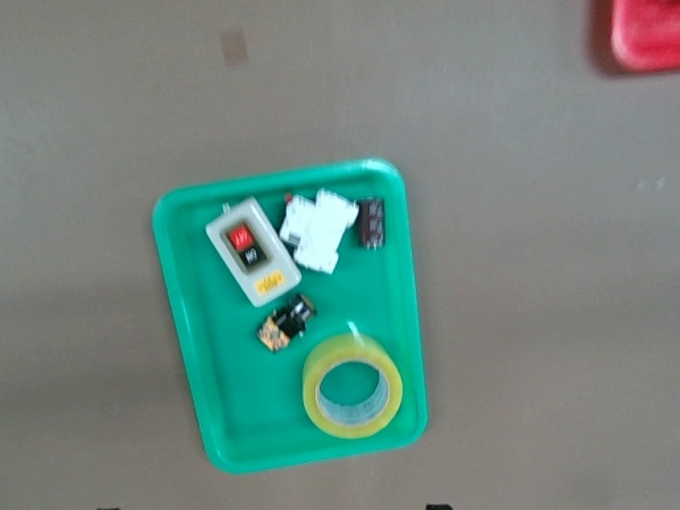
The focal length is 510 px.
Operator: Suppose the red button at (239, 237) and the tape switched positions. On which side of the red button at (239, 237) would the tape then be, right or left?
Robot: Left.
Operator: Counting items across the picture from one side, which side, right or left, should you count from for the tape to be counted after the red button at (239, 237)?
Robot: Left.
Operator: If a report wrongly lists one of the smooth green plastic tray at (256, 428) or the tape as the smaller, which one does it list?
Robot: The smooth green plastic tray.
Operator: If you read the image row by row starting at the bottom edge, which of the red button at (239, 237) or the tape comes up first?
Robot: The tape.
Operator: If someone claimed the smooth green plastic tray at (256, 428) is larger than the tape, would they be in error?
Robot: No.
